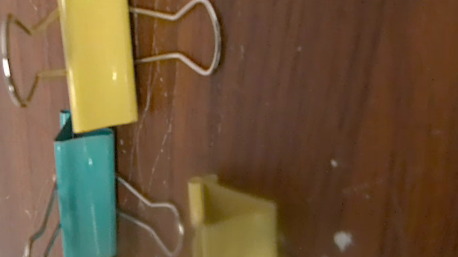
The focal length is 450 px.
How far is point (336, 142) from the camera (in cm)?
10.4
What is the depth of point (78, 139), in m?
0.156
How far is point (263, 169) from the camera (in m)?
0.121
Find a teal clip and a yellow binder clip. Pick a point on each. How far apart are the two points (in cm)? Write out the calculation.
Teal clip: pixel (83, 150), depth: about 15.8 cm
Yellow binder clip: pixel (92, 14), depth: about 13.3 cm
Difference across the image: about 4.1 cm
Depth difference = 15.8 - 13.3 = 2.5 cm
Distance = sqrt(difference across the image^2 + depth difference^2) = sqrt(4.1^2 + 2.5^2) = 4.8 cm
